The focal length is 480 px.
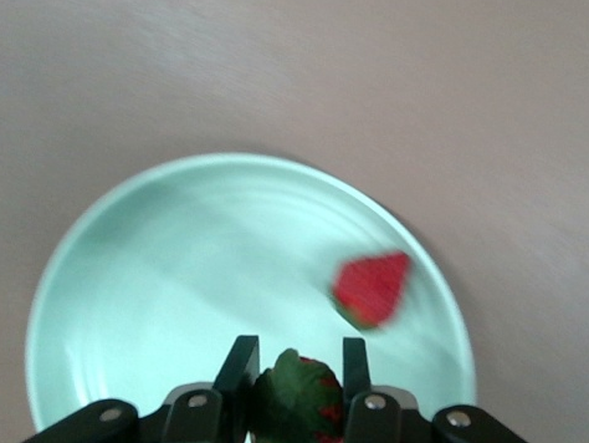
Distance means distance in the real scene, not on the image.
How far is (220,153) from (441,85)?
4.25 inches

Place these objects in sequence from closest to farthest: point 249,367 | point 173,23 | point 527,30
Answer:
1. point 249,367
2. point 527,30
3. point 173,23

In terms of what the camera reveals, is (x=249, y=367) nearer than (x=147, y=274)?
Yes

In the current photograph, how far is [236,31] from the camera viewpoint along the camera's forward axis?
0.738 ft

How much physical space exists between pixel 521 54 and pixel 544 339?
0.129m

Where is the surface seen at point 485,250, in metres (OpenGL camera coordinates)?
(0.087, -0.013, -0.214)

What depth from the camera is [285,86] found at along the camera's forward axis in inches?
8.80

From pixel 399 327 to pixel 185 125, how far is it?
13.8 centimetres

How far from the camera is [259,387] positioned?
0.143 m

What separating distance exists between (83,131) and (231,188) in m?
0.085

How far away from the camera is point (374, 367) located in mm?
224

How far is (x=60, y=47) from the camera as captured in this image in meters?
0.242

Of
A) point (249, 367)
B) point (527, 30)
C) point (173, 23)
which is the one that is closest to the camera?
point (249, 367)

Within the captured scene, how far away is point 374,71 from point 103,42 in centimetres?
13.3

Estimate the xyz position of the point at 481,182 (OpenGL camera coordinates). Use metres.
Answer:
(0.085, 0.018, -0.212)

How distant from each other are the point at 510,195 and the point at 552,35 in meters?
0.073

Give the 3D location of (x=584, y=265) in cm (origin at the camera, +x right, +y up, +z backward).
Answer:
(13.0, -2.0, -20.7)

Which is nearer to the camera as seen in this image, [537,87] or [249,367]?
[249,367]

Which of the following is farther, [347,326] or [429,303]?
[347,326]

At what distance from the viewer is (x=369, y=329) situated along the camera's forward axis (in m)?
0.202

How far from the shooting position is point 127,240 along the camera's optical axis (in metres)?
0.233

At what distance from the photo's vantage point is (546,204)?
0.208 metres

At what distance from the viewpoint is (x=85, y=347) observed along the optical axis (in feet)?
0.797
